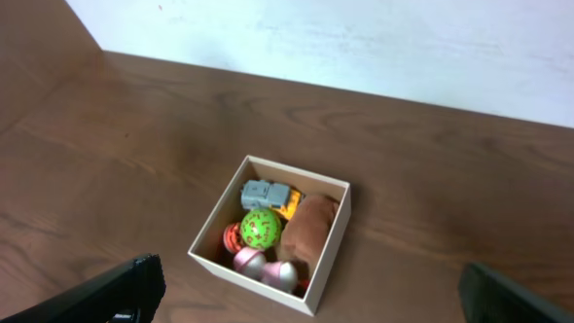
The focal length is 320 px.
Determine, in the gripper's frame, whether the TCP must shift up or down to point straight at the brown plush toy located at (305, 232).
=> down
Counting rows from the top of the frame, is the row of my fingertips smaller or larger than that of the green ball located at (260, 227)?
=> larger
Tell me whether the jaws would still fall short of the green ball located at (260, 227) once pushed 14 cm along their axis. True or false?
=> true
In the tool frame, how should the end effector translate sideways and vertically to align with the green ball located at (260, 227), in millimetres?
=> 78 mm to the left and 219 mm down
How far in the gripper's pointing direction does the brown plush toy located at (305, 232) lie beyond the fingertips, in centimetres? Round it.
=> approx. 32 cm
